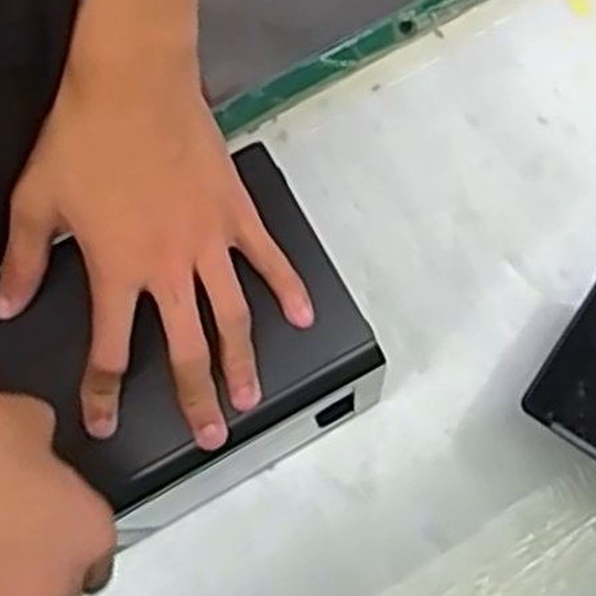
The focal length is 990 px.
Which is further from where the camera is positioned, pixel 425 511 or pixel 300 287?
pixel 425 511

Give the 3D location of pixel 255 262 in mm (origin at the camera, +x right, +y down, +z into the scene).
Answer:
(-20, -17, 480)

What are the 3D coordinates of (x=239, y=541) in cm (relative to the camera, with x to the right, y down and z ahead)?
(-3.7, 15.7, 66.3)

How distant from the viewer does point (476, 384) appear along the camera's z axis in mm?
669

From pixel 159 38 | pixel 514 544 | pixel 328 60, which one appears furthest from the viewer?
pixel 328 60

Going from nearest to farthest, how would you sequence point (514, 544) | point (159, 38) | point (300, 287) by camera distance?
point (159, 38) → point (300, 287) → point (514, 544)

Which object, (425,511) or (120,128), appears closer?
(120,128)

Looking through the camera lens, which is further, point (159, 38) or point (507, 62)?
point (507, 62)

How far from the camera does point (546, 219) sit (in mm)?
689

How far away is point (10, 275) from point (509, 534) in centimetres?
35.9

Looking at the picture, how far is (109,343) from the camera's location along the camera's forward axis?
0.456 meters

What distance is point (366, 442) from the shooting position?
0.671m

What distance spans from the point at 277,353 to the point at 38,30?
7.13 inches

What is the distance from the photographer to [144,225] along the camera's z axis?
17.56 inches

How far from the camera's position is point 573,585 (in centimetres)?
64.4

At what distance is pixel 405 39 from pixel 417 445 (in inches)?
11.70

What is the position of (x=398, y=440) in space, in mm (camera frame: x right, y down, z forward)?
(68, 95, 669)

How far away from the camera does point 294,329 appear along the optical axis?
1.588ft

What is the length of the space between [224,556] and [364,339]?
0.789 feet

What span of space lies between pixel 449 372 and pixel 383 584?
143 mm

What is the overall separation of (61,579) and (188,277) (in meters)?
0.137

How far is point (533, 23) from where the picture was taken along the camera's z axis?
71.1 cm

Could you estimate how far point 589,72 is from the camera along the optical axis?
2.318 feet
